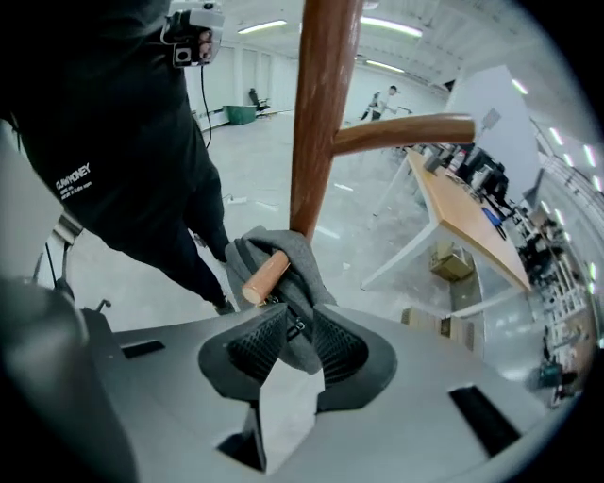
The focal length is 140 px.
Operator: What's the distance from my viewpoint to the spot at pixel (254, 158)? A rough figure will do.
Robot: roughly 2.1 meters
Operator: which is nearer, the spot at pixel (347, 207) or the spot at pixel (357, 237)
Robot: the spot at pixel (357, 237)
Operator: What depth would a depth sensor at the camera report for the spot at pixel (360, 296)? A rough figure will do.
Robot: roughly 1.0 meters
